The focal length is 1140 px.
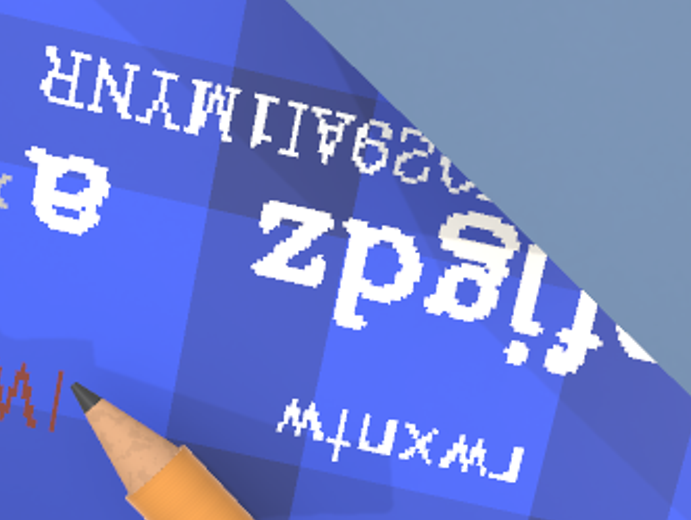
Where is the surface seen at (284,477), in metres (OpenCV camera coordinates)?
(-0.008, 0.029, 0.156)

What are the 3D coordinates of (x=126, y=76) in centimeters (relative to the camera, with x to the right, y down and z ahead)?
(-2.7, -2.3, 14.9)

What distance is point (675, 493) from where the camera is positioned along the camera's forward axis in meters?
0.150

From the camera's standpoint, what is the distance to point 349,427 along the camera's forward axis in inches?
6.05

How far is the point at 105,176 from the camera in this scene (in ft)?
0.498

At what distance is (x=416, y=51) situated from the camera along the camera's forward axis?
0.273ft

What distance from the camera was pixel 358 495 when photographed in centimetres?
15.5

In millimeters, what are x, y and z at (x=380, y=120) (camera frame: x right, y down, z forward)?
(5, -18, 146)

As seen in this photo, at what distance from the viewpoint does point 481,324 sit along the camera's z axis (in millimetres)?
149

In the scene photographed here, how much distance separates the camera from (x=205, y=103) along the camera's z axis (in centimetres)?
14.8

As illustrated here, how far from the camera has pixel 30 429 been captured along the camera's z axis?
0.522ft

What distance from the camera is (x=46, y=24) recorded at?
0.149 meters
